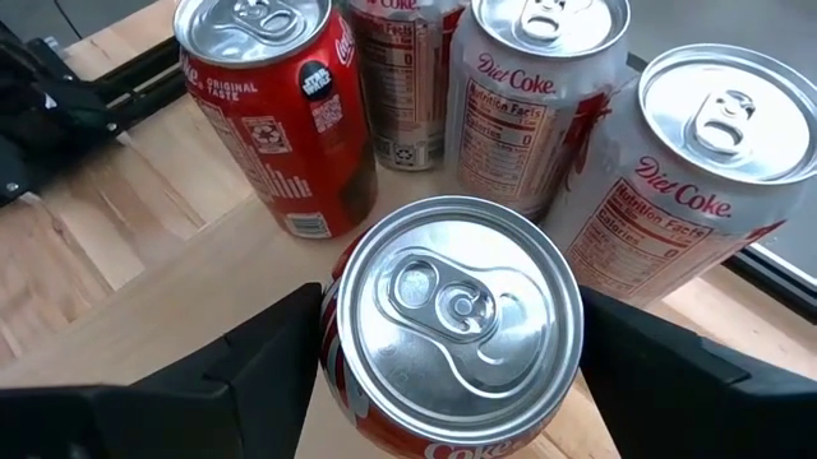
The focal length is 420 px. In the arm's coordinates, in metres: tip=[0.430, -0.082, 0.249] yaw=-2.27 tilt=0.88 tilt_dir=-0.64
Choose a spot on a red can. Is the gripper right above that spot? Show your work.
Red can: pixel (446, 324)
Going straight down, the gripper lands at: (456, 299)
Offset right in the picture ≈ -0.003 m
Offset up in the picture ≈ -0.012 m
Picture right, in the arm's axes = (cos(yaw), sin(yaw)) = (cos(-2.27), sin(-2.27)) = (-0.644, -0.765)
Picture up, in the arm's axes = (-sin(yaw), cos(yaw)) = (0.765, -0.644)
Move = offset right × picture right + offset up × picture up = -0.003 × (-0.644, -0.765) + (-0.012) × (0.765, -0.644) = (-0.007, 0.010) m
Goal = tip + move = (0.430, -0.082) + (-0.007, 0.010) = (0.423, -0.072) m
Length of the move = √((-0.007)² + 0.010²) = 0.012 m
Lined up (within 0.02 m)? 0.012 < 0.02, so yes
